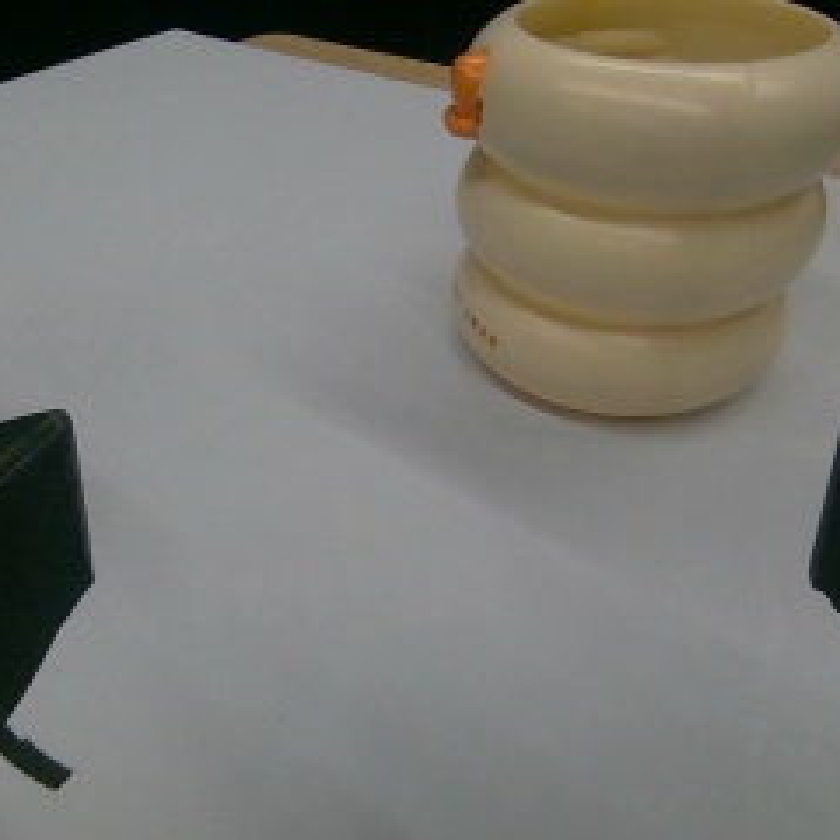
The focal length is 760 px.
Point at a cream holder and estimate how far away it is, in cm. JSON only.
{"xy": [663, 113], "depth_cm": 16.6}
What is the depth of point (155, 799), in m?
0.147
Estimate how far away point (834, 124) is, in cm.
17.5
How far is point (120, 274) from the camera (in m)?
0.299
